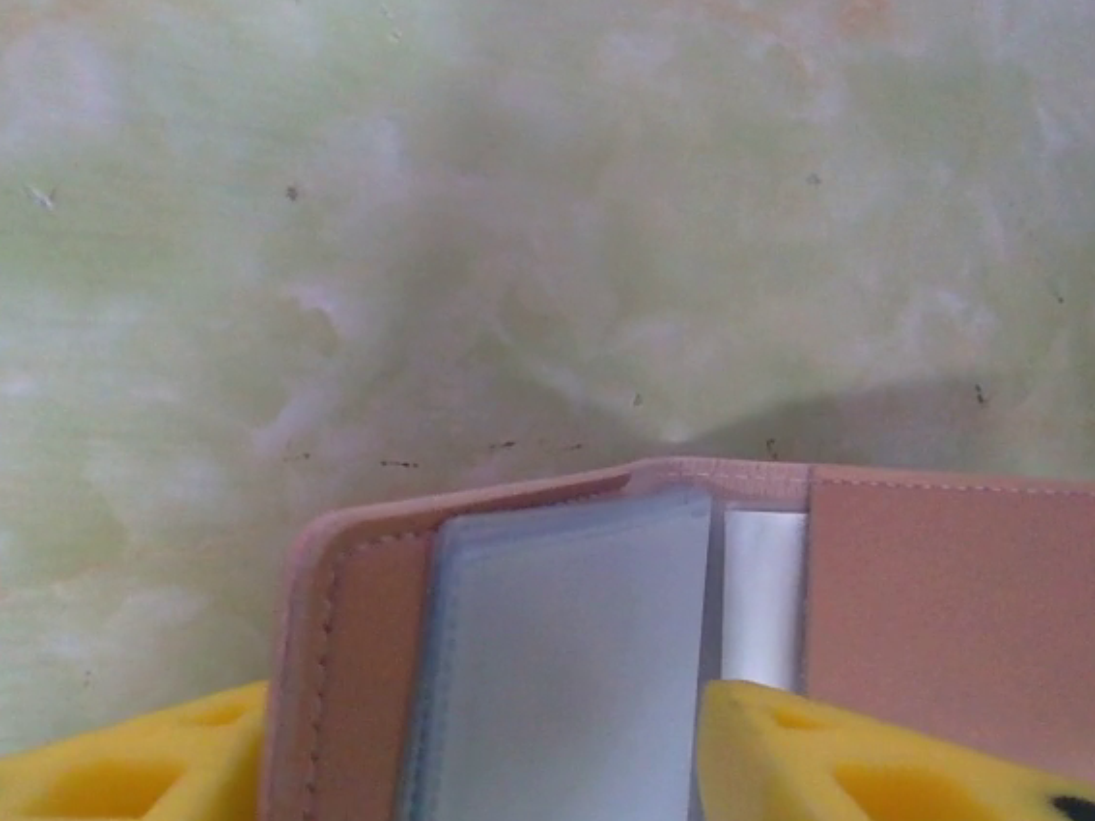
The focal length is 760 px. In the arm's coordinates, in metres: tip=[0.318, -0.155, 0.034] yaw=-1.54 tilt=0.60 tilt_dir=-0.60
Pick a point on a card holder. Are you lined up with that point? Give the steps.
Card holder: pixel (960, 626)
Spot straight below the gripper: (505, 669)
Gap right in the picture: about 0.075 m
Gap up in the picture: about -0.001 m
Picture right, in the arm's axes = (cos(yaw), sin(yaw)) = (cos(-1.54), sin(-1.54)) = (0.031, -1.000)
Picture up, in the arm's axes = (-sin(yaw), cos(yaw)) = (1.000, 0.031)
Move = gap right * picture right + gap up * picture up = 0.075 * (0.031, -1.000) + (-0.001) * (1.000, 0.031) = (0.001, -0.075) m
New position = tip + move = (0.318, -0.155) + (0.001, -0.075) = (0.319, -0.230) m
Length of the move = sqrt(0.001^2 + (-0.075)^2) = 0.075 m
Lined up (within 0.02 m)? 0.075 >= 0.02, so no
